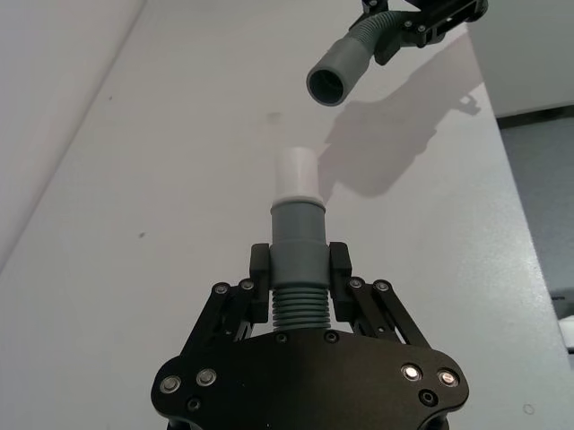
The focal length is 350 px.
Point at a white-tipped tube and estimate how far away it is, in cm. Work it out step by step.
Location: (296, 169)
Endpoints: (276, 176), (317, 176)
Span in pixels = 317 - 276 = 41 px
True span: about 1.9 cm
Distance from the camera = focal length * true span / span in pixels = 350 * 1.9 / 41 = 16.2 cm
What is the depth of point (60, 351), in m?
0.27
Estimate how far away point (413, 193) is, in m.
0.26
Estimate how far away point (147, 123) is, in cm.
38.8
